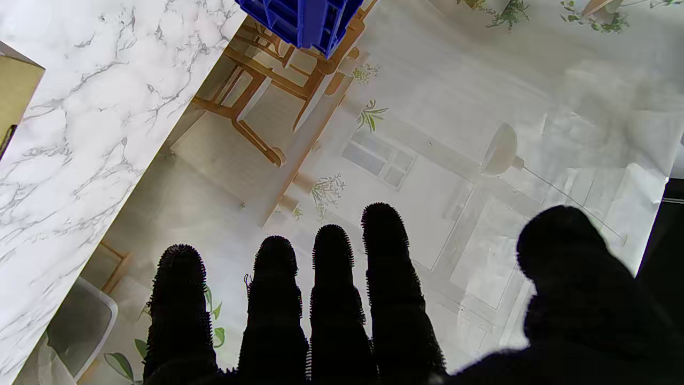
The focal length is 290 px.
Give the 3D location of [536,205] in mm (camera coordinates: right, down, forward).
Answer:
(463, 22, 668)

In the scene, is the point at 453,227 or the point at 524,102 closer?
the point at 453,227

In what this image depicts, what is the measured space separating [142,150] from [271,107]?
1.127 ft

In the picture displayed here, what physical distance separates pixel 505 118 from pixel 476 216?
0.837ft

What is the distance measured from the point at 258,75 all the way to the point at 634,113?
95.6 centimetres

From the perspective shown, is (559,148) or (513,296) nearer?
(513,296)

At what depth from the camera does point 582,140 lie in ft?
2.323

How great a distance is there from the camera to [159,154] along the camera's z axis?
1.910 ft

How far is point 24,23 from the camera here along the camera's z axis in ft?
0.552

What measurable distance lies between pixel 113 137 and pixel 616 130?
3.412 feet

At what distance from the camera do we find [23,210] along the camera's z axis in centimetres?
25.8

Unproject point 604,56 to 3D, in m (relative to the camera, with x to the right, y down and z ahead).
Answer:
(0.715, -0.371, 0.762)

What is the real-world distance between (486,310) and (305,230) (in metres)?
0.421

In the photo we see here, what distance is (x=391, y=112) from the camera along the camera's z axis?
2.221ft

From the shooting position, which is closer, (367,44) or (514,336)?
(514,336)

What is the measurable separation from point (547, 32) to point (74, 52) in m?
1.004

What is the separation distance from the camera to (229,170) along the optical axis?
0.645 m

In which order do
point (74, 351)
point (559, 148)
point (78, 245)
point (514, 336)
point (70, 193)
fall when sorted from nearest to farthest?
point (70, 193)
point (78, 245)
point (74, 351)
point (514, 336)
point (559, 148)

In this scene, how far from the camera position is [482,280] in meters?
0.627

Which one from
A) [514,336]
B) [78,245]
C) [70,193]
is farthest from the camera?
[514,336]

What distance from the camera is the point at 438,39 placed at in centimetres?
74.3

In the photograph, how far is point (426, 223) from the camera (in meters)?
0.639

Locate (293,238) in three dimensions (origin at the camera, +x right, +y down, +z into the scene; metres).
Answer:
(-0.090, 0.092, 0.634)
